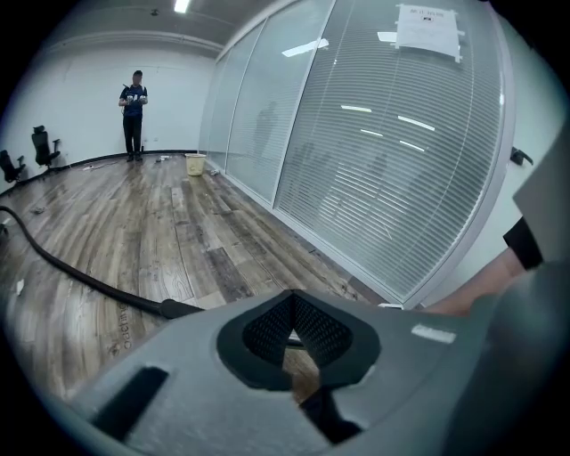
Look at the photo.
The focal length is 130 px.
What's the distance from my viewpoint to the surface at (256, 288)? 20.2 inches
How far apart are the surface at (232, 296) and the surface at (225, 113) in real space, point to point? 89.0 inches
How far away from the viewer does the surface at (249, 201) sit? 47.3 inches
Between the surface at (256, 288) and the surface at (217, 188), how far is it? 47.1 inches
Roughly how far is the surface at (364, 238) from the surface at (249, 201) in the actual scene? 38.5 inches
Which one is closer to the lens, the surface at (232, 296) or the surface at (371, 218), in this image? The surface at (232, 296)
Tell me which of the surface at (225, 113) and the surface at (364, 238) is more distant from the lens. The surface at (225, 113)
